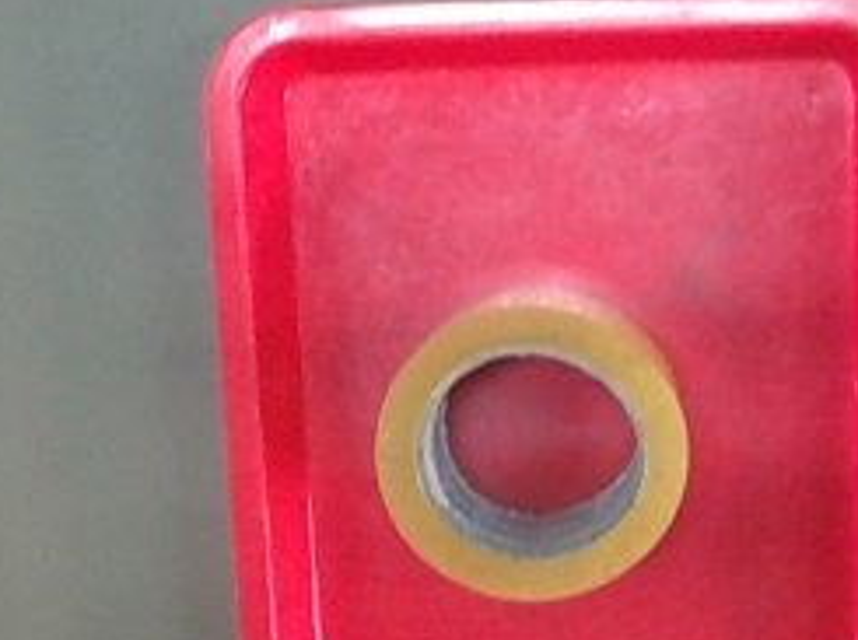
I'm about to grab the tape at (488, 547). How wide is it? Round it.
Close to 11 centimetres.
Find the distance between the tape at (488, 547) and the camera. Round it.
Looks like 50 centimetres.
